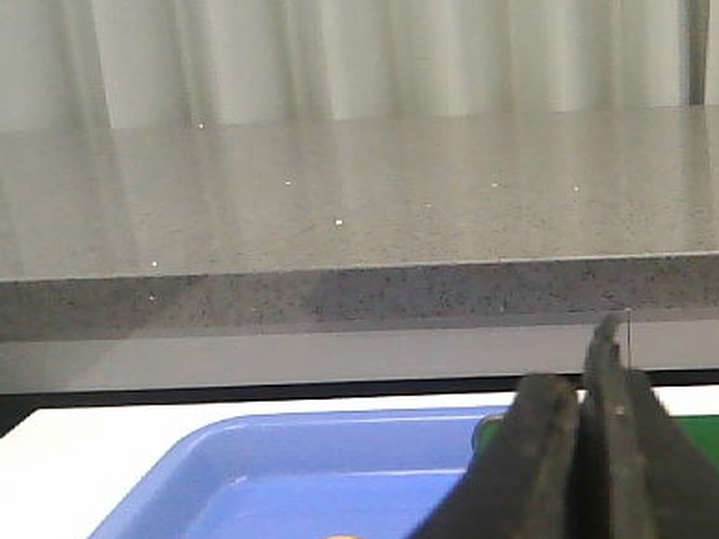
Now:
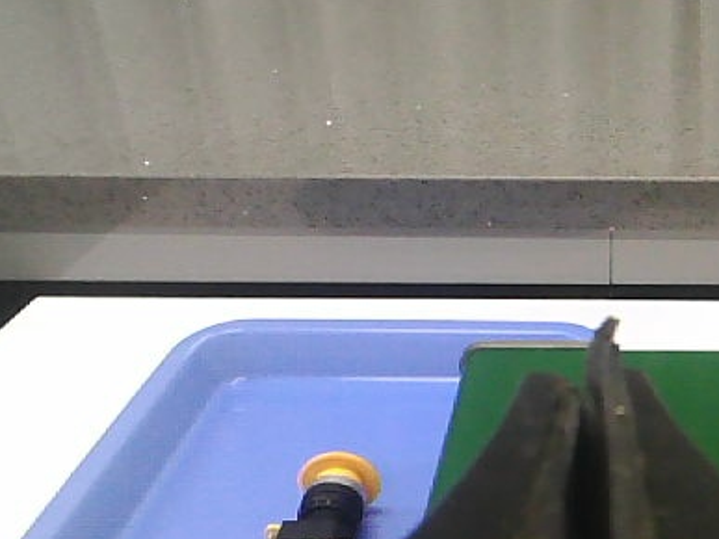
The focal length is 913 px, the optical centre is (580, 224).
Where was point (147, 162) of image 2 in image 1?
[155, 263]
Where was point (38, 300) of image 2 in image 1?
[39, 412]
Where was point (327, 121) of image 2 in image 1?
[338, 221]
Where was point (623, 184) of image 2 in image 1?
[636, 262]
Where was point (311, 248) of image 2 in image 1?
[319, 343]
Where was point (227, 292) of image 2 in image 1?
[233, 396]
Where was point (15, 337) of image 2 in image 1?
[13, 447]
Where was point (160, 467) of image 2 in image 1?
out of view
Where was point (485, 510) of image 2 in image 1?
on the gripper
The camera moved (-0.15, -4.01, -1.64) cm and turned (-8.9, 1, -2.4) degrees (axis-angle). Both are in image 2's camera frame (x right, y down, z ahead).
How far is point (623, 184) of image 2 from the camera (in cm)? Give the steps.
Match in image 1: (636, 262)
Lens distortion: small
Without the rotation = (636, 262) rotated by (8.9, -1, 2.4) degrees = (622, 122)
Parallax in y = 122 - 184 = -62 px
Pixels from centre = 122 - 224 = -102 px
Depth = (focal length * move down - pixels from centre * move ahead) / parallax = (913 * (-4.01) - (-102) * (-1.64)) / (-62) = (-3661.13 - 167.28) / (-62) = -3828.41 / (-62) = 61.7 cm
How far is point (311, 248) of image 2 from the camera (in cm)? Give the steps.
Match in image 1: (319, 343)
Lens distortion: small
Without the rotation = (319, 343) rotated by (8.9, -1, 2.4) degrees = (302, 189)
Parallax in y = 189 - 248 = -59 px
Pixels from centre = 189 - 224 = -35 px
Depth = (focal length * move down - pixels from centre * move ahead) / parallax = (913 * (-4.01) - (-35) * (-1.64)) / (-59) = (-3661.13 - 57.4) / (-59) = -3718.53 / (-59) = 63.0 cm
